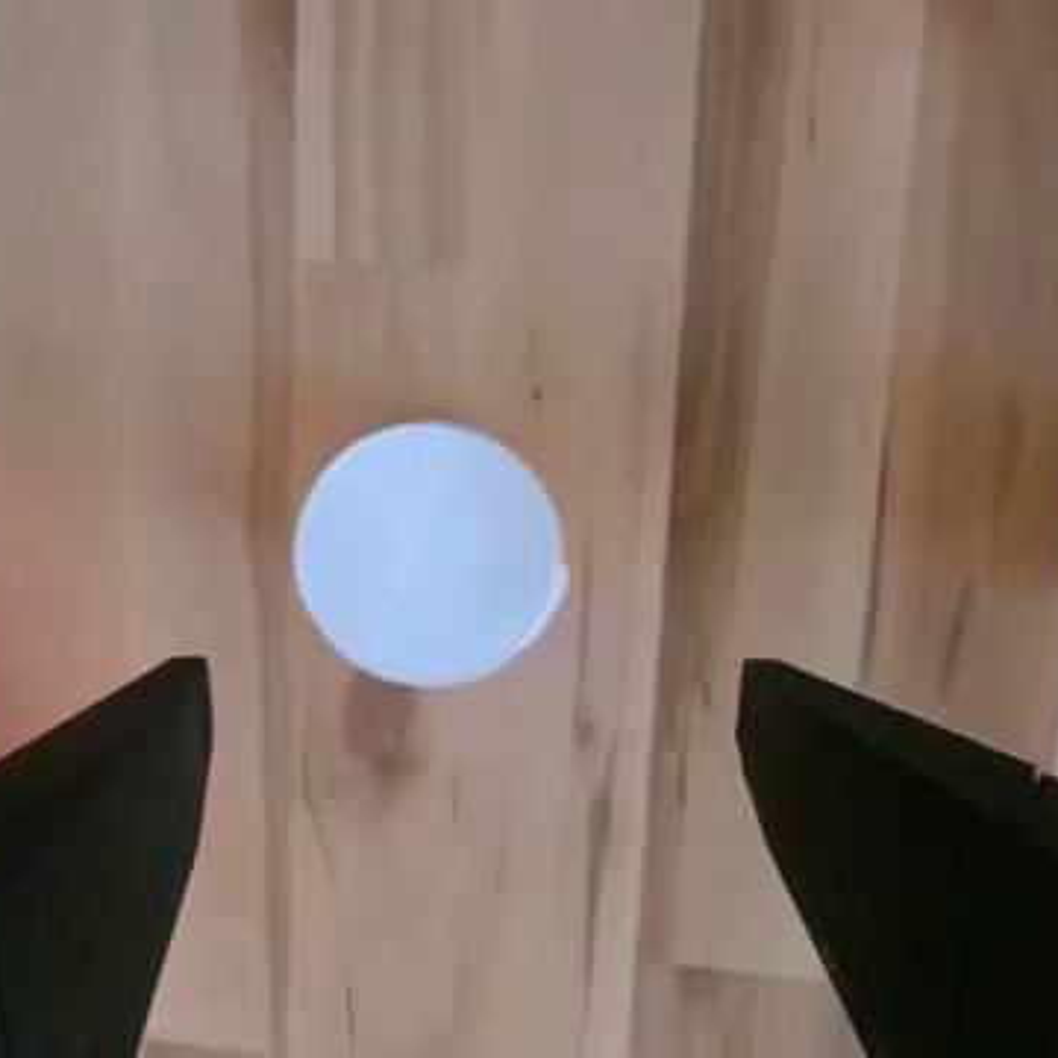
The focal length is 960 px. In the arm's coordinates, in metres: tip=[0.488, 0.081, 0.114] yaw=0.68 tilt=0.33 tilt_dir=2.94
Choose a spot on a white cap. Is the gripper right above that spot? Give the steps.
White cap: pixel (430, 553)
Going straight down, the gripper lands at: (528, 608)
Gap right in the image ≈ -0.017 m
Gap up in the image ≈ 0.009 m
Image right, in the arm's axes = (cos(yaw), sin(yaw)) = (cos(0.68), sin(0.68)) = (0.778, 0.629)
Image up, in the arm's axes = (-sin(yaw), cos(yaw)) = (-0.629, 0.778)
Move = gap right × image right + gap up × image up = -0.017 × (0.778, 0.629) + 0.009 × (-0.629, 0.778) = (-0.019, -0.004) m
Target = tip + move = (0.488, 0.081) + (-0.019, -0.004) = (0.469, 0.077) m
Length of the move = √((-0.019)² + (-0.004)²) = 0.019 m
Lined up (within 0.02 m)? 0.019 < 0.02, so yes
